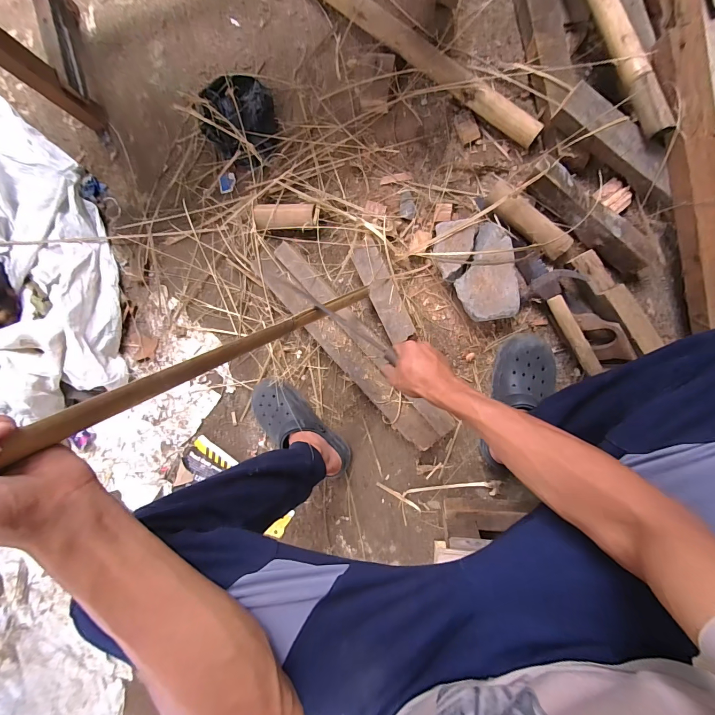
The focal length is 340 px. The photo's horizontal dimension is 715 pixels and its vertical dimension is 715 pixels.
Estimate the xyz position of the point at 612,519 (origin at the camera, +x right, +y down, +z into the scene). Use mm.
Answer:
(220, 140, 295)

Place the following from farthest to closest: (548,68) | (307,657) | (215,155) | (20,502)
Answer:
1. (215,155)
2. (548,68)
3. (307,657)
4. (20,502)

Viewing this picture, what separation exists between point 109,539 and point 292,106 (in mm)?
864

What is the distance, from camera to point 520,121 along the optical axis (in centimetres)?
65.8

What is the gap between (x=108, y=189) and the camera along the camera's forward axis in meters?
0.851

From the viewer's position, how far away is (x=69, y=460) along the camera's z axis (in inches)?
10.53

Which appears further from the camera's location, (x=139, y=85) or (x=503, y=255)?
(x=139, y=85)

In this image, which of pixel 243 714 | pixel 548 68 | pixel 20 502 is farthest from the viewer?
pixel 548 68

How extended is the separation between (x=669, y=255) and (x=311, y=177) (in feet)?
2.443

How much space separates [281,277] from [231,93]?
0.396 meters

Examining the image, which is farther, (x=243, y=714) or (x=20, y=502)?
(x=243, y=714)

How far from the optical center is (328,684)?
355 millimetres

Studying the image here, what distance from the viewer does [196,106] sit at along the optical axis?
76.1 cm

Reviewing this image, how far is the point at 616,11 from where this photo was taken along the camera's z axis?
1.922 feet

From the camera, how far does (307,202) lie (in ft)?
2.453

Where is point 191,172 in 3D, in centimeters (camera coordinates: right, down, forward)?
(-39.7, -44.0, 81.2)

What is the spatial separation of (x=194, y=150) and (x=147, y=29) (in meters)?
0.326

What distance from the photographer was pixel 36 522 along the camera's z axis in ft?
0.758

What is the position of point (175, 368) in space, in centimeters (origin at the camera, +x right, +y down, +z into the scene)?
(-18.9, 1.2, 35.2)

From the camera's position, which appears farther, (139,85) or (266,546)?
(139,85)

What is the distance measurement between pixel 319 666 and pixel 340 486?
1.512 feet

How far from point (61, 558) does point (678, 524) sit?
1.500ft

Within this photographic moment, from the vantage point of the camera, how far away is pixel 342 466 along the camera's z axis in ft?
2.499
